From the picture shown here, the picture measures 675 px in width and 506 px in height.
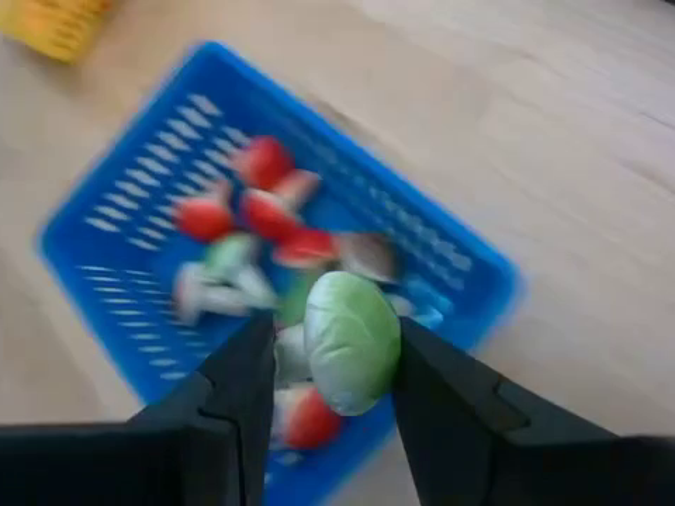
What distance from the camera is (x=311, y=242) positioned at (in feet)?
0.593

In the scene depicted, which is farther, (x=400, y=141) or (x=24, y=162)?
(x=24, y=162)

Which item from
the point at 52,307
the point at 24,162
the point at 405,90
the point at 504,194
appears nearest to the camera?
the point at 504,194

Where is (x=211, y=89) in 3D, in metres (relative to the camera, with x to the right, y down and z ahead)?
(-0.053, -0.069, 0.188)

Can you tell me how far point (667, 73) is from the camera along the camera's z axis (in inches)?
7.24

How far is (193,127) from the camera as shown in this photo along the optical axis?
196 millimetres

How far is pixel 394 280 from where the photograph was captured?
18.0 centimetres

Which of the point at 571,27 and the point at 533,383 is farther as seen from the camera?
the point at 571,27

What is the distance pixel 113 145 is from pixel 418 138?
129mm

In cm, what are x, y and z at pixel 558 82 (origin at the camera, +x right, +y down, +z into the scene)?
(9.0, -7.0, 19.4)

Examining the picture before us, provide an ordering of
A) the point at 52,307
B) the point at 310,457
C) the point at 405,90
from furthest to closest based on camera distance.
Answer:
the point at 52,307
the point at 405,90
the point at 310,457

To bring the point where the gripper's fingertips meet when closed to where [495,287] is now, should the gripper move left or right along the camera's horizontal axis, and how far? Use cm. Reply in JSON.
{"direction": "right", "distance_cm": 4.2}

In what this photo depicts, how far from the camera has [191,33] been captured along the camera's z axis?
25.3 cm

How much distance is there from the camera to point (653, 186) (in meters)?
0.177

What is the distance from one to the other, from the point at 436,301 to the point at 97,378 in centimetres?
17.1

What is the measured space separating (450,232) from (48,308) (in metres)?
0.222

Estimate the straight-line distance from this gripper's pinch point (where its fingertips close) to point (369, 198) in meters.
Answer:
0.072

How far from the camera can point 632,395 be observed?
0.165 meters

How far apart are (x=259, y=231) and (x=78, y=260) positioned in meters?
0.079

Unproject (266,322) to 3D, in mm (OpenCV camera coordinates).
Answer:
(-15, 15, 98)

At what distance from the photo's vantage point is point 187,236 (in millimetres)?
220

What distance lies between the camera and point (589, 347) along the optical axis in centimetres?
17.1

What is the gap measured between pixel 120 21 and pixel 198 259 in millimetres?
171

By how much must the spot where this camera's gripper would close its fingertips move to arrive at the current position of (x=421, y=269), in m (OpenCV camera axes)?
(0.031, -0.013, 0.073)

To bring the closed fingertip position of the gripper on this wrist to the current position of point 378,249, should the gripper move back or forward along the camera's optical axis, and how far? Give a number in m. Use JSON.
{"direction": "forward", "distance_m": 0.068}

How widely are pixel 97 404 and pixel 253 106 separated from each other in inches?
6.48

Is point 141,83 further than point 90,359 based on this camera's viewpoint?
Yes
